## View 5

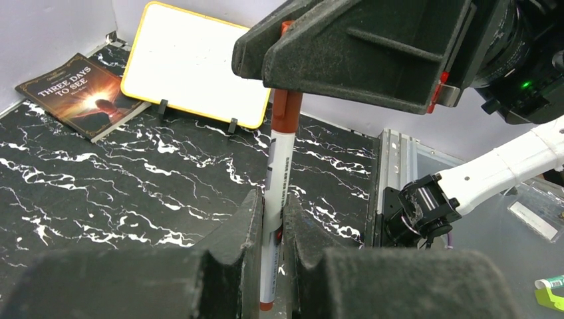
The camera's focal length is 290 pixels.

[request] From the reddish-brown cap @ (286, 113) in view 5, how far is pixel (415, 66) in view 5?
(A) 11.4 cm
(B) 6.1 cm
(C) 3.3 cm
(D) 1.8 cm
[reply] B
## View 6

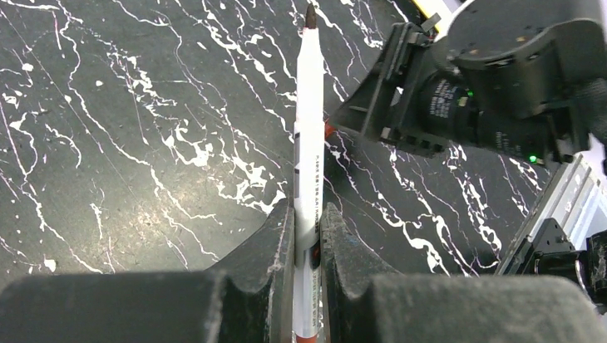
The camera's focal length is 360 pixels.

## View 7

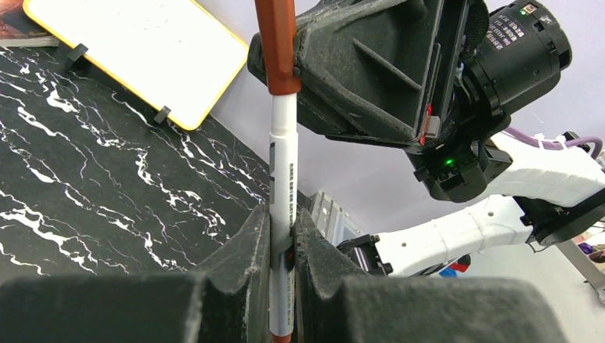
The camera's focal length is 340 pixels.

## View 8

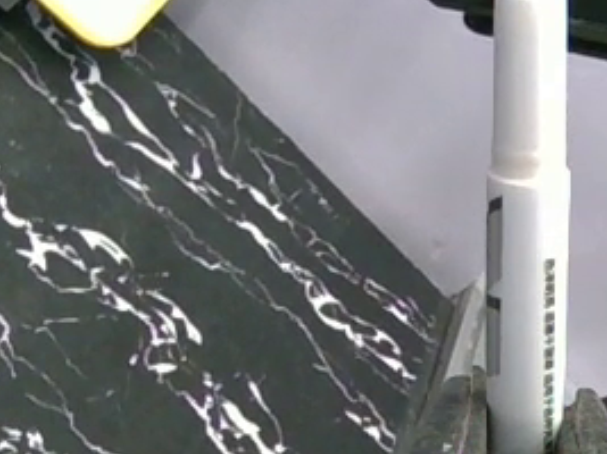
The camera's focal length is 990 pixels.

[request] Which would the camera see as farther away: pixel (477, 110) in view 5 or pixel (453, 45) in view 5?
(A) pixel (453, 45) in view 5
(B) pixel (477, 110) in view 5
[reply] B
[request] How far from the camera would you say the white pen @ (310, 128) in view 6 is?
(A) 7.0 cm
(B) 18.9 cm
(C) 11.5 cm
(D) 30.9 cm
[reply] C
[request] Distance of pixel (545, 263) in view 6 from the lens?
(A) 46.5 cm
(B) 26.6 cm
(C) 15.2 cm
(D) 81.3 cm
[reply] A
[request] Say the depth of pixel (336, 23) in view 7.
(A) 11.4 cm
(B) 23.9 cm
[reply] A
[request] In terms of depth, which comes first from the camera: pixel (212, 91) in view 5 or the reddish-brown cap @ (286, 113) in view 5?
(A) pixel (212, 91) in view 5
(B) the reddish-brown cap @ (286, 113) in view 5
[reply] B
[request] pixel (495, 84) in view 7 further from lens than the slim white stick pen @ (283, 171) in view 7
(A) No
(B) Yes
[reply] B
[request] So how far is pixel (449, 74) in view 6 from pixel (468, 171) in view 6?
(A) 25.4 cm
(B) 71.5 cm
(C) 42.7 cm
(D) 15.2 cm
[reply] A
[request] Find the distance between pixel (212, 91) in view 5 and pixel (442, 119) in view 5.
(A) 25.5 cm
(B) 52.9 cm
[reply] B
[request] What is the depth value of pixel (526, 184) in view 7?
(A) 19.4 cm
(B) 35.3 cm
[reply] B
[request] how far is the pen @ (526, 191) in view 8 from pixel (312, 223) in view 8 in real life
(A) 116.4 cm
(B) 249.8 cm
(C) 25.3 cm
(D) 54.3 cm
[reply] D
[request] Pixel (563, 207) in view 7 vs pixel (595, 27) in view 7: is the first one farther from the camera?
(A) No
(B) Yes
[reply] A
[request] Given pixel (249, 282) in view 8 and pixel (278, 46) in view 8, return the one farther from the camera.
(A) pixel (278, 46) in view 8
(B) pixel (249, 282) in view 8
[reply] A
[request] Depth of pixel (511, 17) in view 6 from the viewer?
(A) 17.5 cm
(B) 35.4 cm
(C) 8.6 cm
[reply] A
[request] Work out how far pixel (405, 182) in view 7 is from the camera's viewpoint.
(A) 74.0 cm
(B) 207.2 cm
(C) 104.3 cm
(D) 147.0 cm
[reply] A
